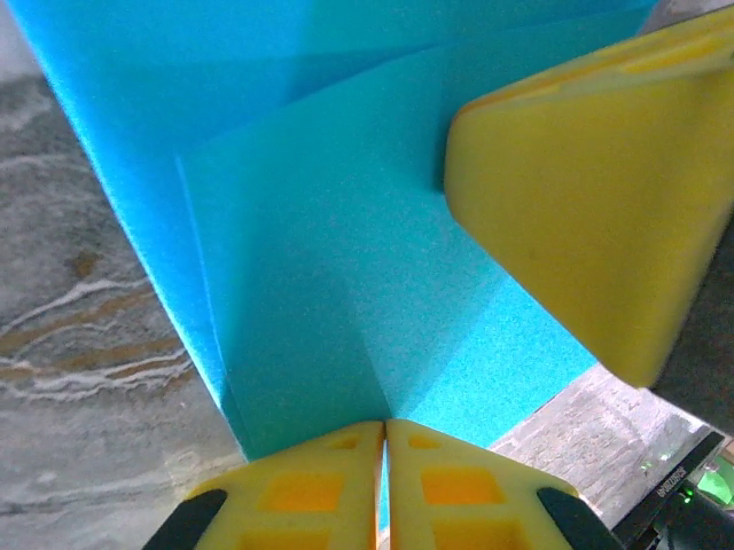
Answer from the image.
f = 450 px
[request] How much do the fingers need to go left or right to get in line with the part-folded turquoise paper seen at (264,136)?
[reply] left: 1.4 cm
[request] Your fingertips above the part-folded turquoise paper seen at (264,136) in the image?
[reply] no
